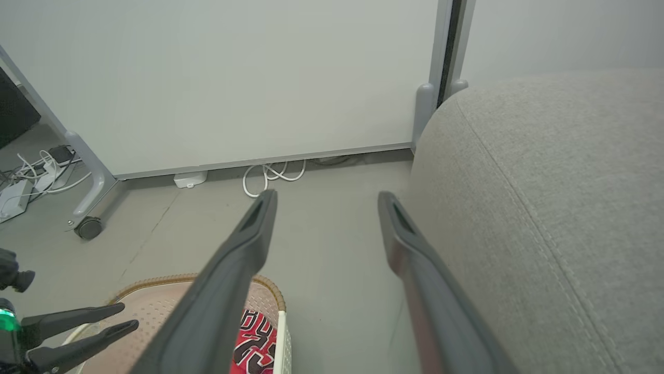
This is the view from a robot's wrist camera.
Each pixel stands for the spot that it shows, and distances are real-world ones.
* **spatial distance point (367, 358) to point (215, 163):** 62.7 centimeters
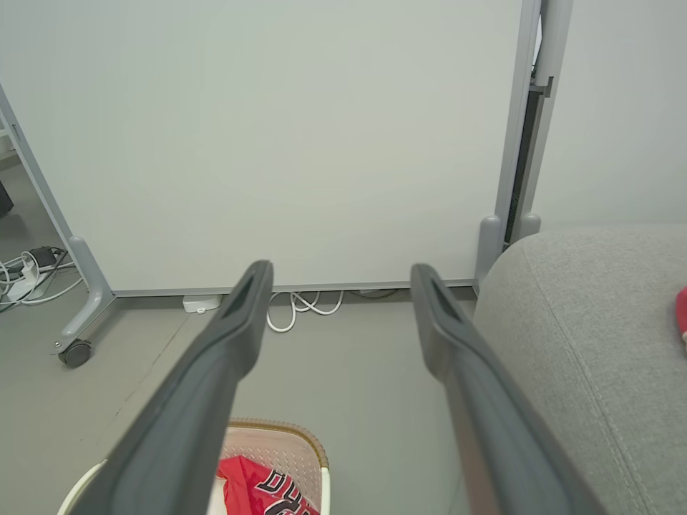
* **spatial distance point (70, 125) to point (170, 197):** 22.6 centimeters
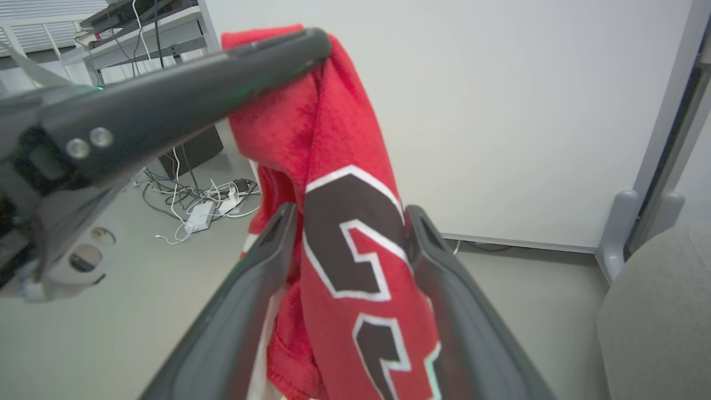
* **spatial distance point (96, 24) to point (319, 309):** 147.0 centimeters
